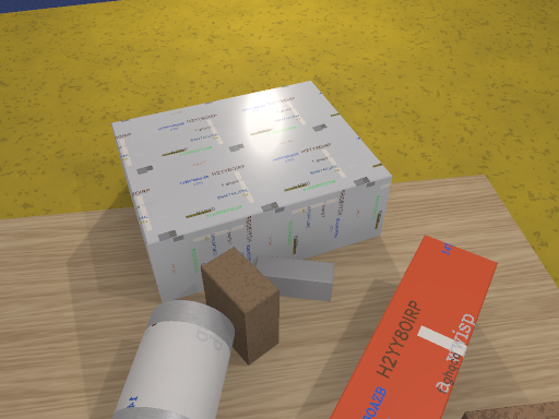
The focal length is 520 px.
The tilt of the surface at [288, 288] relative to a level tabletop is 90 degrees.
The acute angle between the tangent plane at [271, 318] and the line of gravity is 0 degrees.
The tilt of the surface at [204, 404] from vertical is 32 degrees.
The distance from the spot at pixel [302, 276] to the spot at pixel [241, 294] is 0.069 m.
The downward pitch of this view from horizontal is 44 degrees.
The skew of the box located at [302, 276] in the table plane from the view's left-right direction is 8 degrees.
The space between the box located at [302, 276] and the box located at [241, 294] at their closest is 0.013 m.
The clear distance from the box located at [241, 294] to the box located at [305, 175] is 0.018 m.
